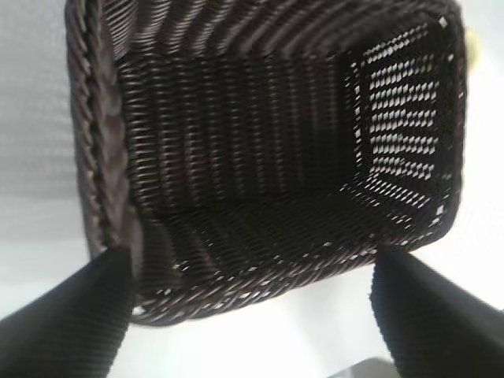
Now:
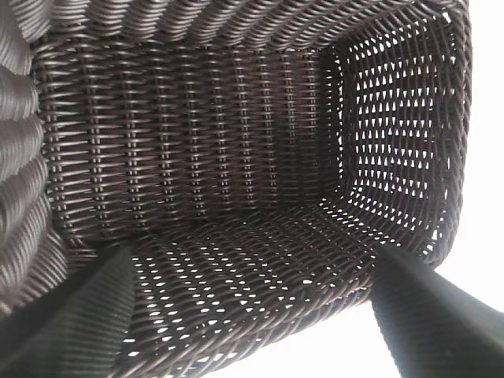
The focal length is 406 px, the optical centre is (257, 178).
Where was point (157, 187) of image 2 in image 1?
[206, 172]
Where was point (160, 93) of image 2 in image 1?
[208, 96]
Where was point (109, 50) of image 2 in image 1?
[170, 64]
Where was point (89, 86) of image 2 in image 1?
[156, 92]
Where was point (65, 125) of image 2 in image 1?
[139, 123]
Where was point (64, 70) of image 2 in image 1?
[138, 81]
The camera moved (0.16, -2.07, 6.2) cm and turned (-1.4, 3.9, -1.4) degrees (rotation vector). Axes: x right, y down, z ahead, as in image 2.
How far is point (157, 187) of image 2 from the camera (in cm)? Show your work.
In image 1: (206, 172)
Lens distortion: small
Without the rotation = (206, 172) rotated by (1.4, -3.9, 1.4) degrees = (178, 160)
Parallax in y = 160 - 187 = -27 px
Pixels from centre = 160 - 178 = -18 px
Depth = (focal length · move down - pixels from centre · move ahead) / parallax = (406 · (-2.07) - (-18) · 6.2) / (-27) = (-840.42 - (-111.6)) / (-27) = -728.82 / (-27) = 27.0 cm
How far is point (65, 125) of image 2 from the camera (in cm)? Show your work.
In image 1: (139, 123)
Lens distortion: small
Without the rotation = (139, 123) rotated by (1.4, -3.9, 1.4) degrees = (109, 108)
Parallax in x = 109 - 65 = 44 px
Pixels from centre = 109 - 257 = -148 px
Depth = (focal length · move right - pixels from centre · move ahead) / parallax = (406 · 0.16 - (-148) · 6.2) / 44 = (64.96 - (-917.6)) / 44 = 982.56 / 44 = 22.3 cm
